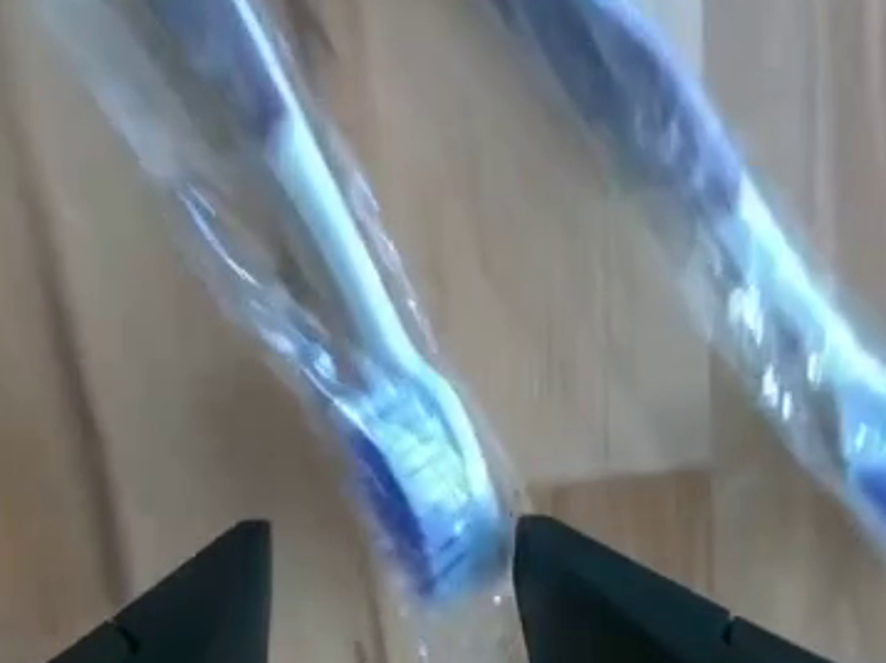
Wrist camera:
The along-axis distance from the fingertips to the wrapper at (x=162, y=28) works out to 14 millimeters.
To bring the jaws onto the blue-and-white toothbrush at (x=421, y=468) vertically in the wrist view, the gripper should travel 13 millimeters up.
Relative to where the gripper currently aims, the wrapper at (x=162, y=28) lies 32 millimeters to the left and 65 millimeters up.
